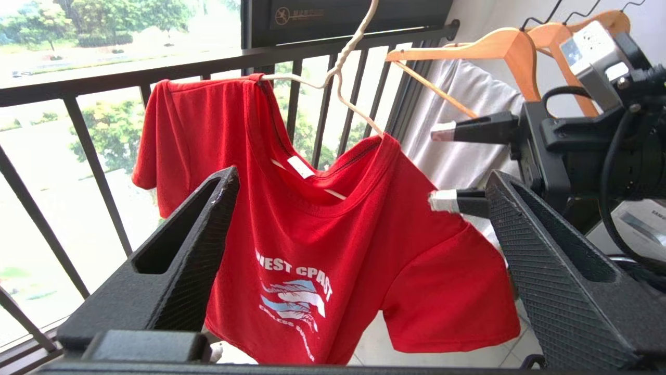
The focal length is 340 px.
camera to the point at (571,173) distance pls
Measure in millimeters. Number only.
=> 244
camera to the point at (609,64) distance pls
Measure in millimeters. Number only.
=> 199
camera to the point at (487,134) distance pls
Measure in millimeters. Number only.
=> 297
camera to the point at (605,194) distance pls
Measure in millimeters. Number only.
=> 234
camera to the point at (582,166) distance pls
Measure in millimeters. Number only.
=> 241
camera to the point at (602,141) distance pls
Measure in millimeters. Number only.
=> 230
